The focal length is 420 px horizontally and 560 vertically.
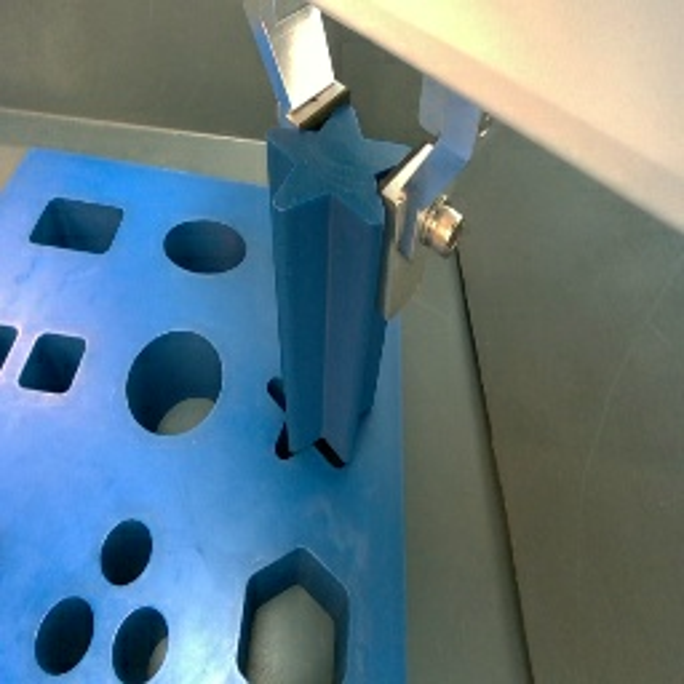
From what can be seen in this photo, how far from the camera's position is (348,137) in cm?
12.8

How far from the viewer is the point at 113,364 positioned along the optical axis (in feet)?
0.637

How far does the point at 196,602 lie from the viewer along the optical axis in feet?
0.505

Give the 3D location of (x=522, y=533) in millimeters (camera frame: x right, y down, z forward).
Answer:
(99, 76, 218)

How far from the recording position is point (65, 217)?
24.5 centimetres

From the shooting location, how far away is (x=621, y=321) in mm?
219

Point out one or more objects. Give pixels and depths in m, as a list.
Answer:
- blue holed block [161,549]: 0.161 m

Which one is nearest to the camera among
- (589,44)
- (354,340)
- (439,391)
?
(589,44)

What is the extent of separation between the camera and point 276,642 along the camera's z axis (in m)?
0.191

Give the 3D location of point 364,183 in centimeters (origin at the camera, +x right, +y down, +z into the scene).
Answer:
(0.9, -3.4, 11.7)

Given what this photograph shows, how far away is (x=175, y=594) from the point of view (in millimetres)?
154

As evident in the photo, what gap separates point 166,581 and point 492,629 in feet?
0.516

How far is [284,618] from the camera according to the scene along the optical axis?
19.5 cm

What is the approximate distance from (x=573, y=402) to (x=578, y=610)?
0.254ft

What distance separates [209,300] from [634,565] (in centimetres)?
21.9

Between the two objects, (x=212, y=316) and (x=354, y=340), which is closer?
(x=354, y=340)

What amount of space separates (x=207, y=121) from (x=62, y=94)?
0.119 metres

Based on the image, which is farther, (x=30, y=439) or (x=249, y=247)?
(x=249, y=247)
